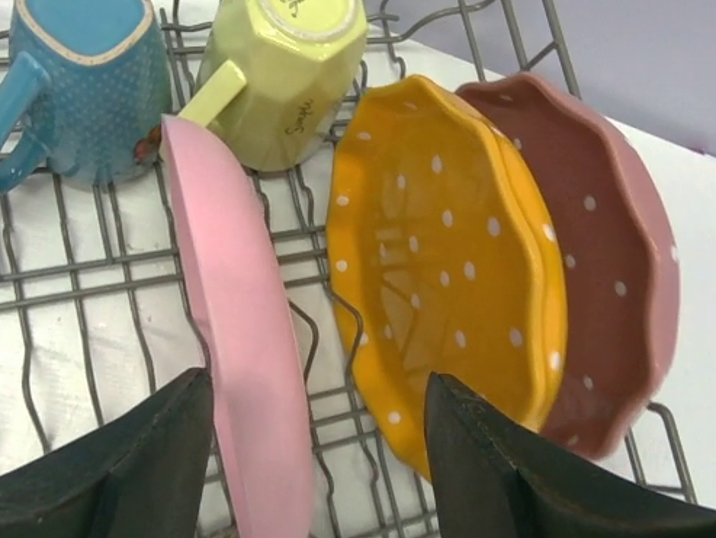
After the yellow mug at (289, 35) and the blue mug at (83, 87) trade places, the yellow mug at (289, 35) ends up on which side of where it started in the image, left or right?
left
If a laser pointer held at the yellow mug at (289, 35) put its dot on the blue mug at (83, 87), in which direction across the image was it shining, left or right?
left
